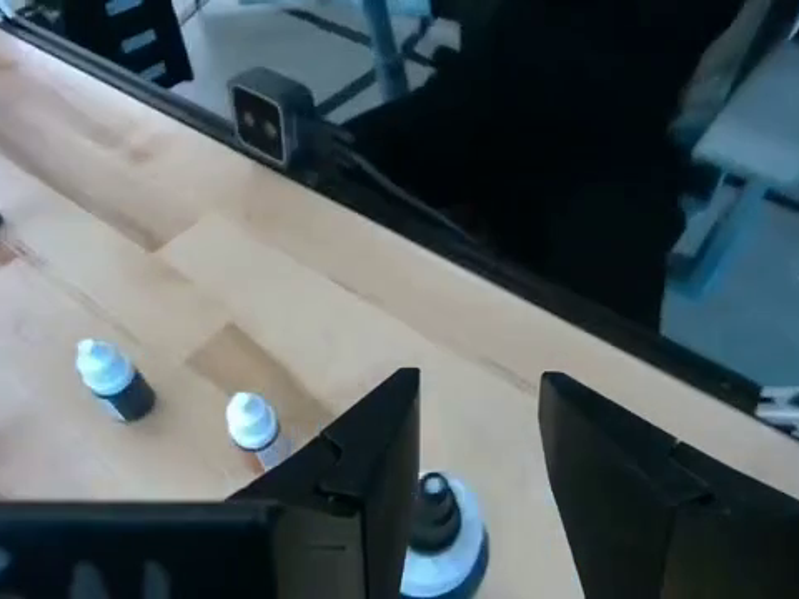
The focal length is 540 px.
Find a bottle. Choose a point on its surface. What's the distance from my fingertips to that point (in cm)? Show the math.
Where the fingertips would meet: at (491, 399), depth: about 11.0 cm
Bottle: at (110, 375), depth: about 21.8 cm
Ahead = object depth - fingertip depth = 21.8 - 11.0 = 10.8 cm
Right of the fingertips: about -14.5 cm
Down from the fingertips: about 1.0 cm
Straight-line distance = sqrt(ahead^2 + right^2 + down^2) = sqrt(10.8^2 + (-14.5)^2 + 1.0^2) = 18.1 cm
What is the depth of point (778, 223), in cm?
137.6
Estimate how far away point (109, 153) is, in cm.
36.0
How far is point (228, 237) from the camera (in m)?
0.32
